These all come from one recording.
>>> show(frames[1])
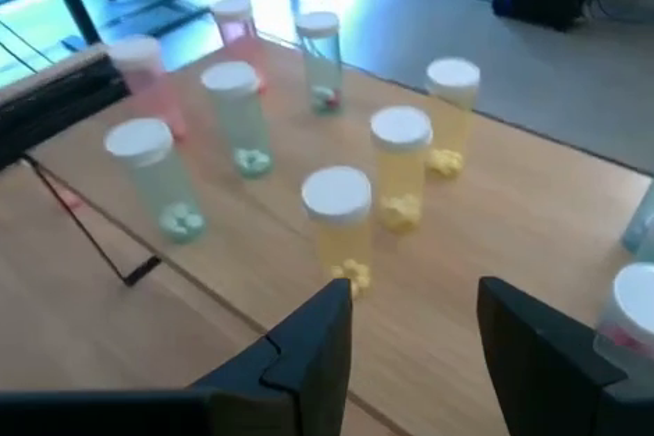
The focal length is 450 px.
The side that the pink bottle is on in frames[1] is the left.
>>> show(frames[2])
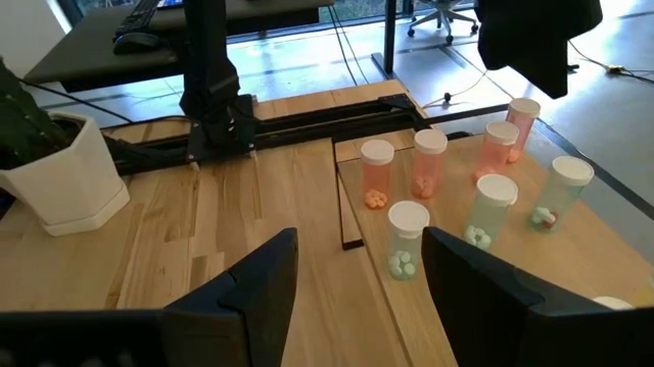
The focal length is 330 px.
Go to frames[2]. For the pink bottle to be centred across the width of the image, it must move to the left.
